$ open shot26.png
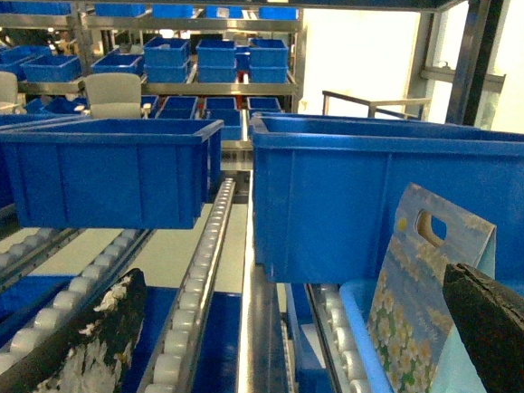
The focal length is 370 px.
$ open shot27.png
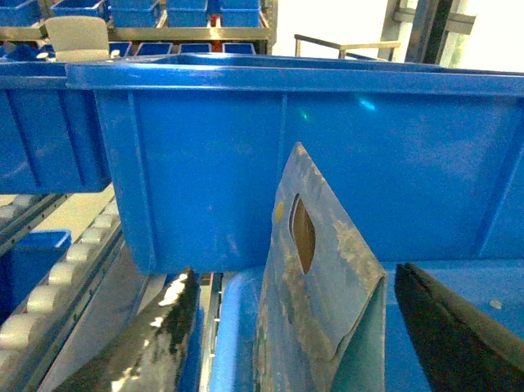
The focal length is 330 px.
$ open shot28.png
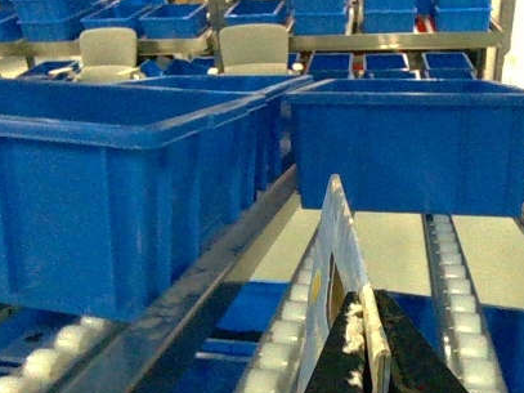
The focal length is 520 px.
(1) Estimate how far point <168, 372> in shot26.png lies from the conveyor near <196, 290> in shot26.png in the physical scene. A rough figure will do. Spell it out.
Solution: Fourteen centimetres
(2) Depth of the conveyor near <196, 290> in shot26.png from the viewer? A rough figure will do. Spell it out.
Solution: Forty-six centimetres
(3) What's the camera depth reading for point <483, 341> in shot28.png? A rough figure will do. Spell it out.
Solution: Forty centimetres
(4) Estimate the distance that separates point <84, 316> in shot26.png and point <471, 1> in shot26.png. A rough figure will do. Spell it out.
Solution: Ninety-eight centimetres
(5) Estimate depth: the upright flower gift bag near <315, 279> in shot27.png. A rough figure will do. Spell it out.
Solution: Twelve centimetres
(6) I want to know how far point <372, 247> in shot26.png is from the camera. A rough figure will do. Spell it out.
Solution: Forty centimetres
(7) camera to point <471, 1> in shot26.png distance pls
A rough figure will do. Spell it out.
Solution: Seventy-eight centimetres
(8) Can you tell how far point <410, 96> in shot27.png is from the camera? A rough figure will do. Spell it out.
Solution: Twenty-four centimetres
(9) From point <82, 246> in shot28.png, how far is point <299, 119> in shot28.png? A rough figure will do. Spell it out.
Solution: Thirty-eight centimetres
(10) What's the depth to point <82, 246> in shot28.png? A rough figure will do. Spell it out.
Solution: Forty-five centimetres
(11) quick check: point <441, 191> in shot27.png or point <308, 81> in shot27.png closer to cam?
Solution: Point <308, 81> in shot27.png
